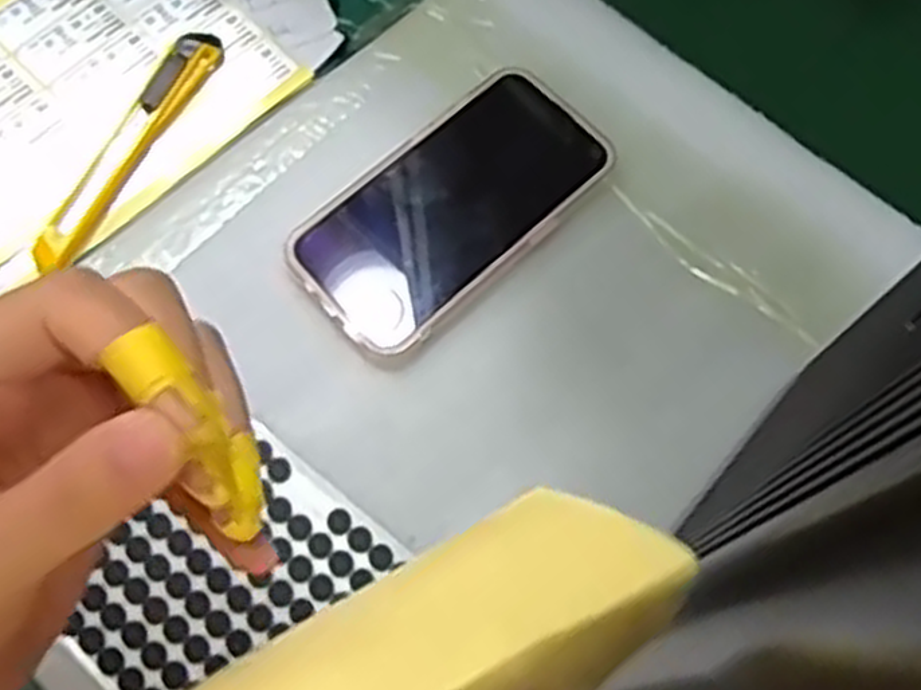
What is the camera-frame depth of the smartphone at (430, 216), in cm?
47.5
